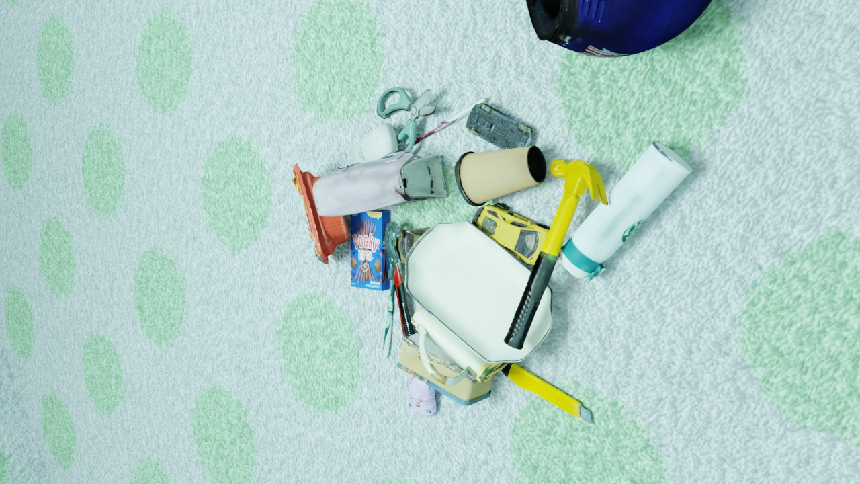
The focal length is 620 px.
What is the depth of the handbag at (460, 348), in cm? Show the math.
Edges: (412, 319), (492, 376)
Actual size across the view: about 16.3 cm
Size in pixels = sqrt((492 - 412)^2 + (376 - 319)^2) = 98 px
Distance from the camera = focal length * actual size / size in pixels = 620 * 16.3 / 98 = 103.1 cm
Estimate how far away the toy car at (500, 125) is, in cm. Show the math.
Edges: (470, 112), (531, 145)
Actual size across the view: about 11.5 cm
Size in pixels = sqrt((531 - 470)^2 + (145 - 112)^2) = 69 px
Distance from the camera = focal length * actual size / size in pixels = 620 * 11.5 / 69 = 103.3 cm
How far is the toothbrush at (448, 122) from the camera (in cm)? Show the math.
Edges: (415, 141), (488, 99)
Actual size across the view: about 15.1 cm
Size in pixels = sqrt((488 - 415)^2 + (141 - 99)^2) = 84 px
Distance from the camera = focal length * actual size / size in pixels = 620 * 15.1 / 84 = 111.5 cm
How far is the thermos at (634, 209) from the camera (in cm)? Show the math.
Edges: (675, 152), (567, 271)
Actual size across the view: about 23.3 cm
Size in pixels = sqrt((675 - 567)^2 + (271 - 152)^2) = 161 px
Distance from the camera = focal length * actual size / size in pixels = 620 * 23.3 / 161 = 89.7 cm
